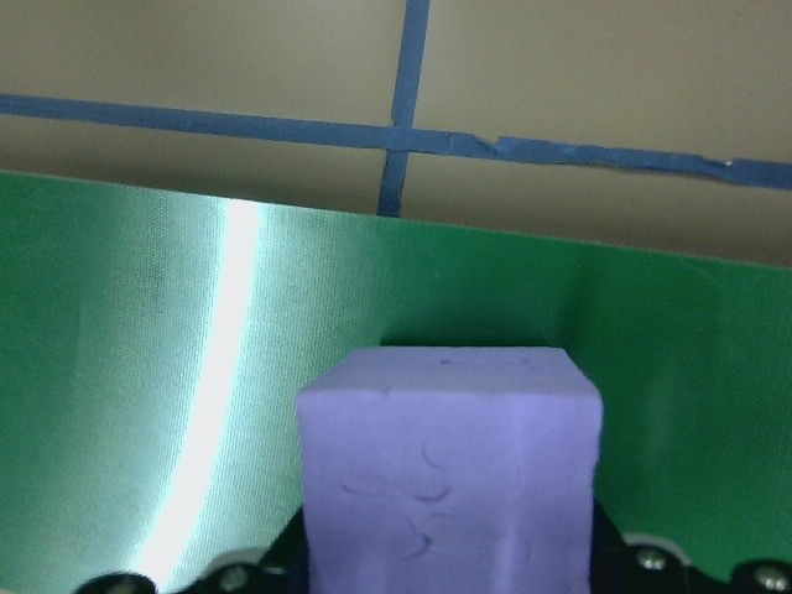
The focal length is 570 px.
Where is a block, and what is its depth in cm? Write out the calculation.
Position in the image: (449, 458)
Endpoints: (303, 470), (593, 470)
Span in the image = 593 − 303 = 290 px
True span ≈ 6.3 cm
Depth = focal length × true span / span in the image = 570 × 6.3 / 290 = 12.4 cm
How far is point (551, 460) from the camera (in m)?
0.122
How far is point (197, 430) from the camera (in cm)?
19.4
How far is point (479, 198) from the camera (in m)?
0.242
